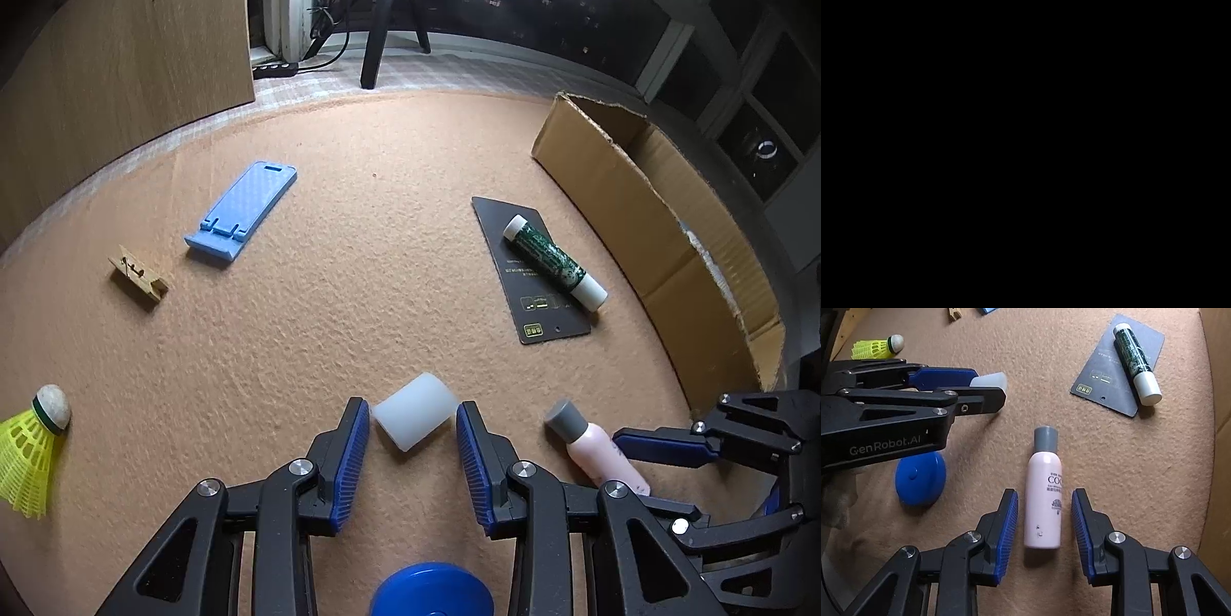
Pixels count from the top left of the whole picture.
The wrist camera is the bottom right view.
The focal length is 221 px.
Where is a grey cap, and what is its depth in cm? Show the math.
Pixel: (1046, 440)
Edge pixels: (1034, 439), (1057, 439)
Apparent span = 1057 - 1034 = 23 px
Physical span ≈ 1.4 cm
Depth = focal length * physical span / apparent span = 221 * 1.4 / 23 = 13.5 cm
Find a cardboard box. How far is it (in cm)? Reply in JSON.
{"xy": [1225, 390], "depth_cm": 10.6}
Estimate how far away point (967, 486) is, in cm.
15.4
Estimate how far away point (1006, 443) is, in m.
0.159
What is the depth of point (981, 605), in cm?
11.7
